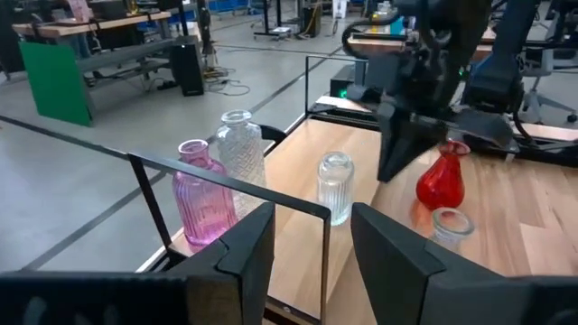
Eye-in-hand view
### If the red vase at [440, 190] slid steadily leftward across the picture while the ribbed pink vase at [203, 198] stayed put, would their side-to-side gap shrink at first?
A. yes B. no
A. yes

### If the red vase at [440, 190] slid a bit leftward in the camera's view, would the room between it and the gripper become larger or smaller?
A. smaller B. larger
A. smaller

